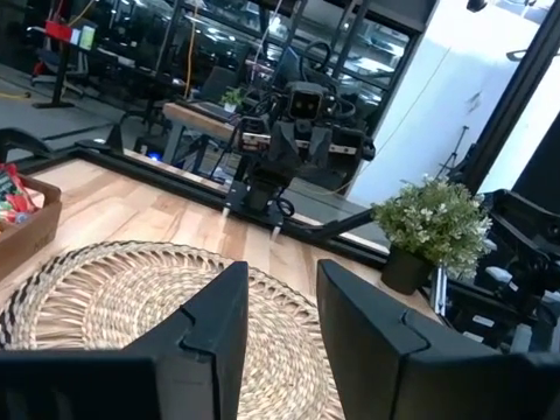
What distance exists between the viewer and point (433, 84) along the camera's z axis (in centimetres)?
458.1

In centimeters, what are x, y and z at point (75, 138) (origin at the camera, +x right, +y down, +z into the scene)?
(-194.6, -68.2, 344.3)

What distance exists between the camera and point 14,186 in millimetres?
380

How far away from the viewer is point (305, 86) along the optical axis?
0.58 meters

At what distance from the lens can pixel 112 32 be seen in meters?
4.01

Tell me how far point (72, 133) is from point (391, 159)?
3.62m

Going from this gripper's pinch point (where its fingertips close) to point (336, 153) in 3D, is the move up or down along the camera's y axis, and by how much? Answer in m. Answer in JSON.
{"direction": "up", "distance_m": 0.106}

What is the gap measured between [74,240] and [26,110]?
4136 millimetres

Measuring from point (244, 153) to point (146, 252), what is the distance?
0.703 ft

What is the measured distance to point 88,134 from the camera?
365.2cm

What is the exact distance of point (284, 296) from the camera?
20.39 inches

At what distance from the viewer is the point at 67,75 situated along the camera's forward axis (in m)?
4.51

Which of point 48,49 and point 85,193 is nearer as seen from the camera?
point 85,193

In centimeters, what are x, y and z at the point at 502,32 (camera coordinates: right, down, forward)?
(246.3, -198.0, 439.3)

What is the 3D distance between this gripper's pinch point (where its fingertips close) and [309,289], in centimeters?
48.5

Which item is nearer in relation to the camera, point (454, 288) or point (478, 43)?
point (454, 288)

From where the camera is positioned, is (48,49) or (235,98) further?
(48,49)

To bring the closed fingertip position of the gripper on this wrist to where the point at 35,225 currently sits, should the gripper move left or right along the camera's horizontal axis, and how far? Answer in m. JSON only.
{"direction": "left", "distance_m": 0.255}

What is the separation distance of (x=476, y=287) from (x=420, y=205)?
330 millimetres

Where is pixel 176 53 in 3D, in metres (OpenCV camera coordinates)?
(-1.182, -1.791, 4.240)

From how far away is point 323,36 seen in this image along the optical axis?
4.49 m

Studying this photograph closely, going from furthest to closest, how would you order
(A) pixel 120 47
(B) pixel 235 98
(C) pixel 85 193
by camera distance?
(A) pixel 120 47 > (B) pixel 235 98 > (C) pixel 85 193

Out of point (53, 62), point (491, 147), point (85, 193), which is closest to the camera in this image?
point (85, 193)

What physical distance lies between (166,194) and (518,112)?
2.167 ft

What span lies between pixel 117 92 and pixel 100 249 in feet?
16.09

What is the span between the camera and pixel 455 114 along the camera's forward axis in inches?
182.07

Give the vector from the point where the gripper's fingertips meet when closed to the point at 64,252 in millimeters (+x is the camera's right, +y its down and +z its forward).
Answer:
(-248, 29, 303)
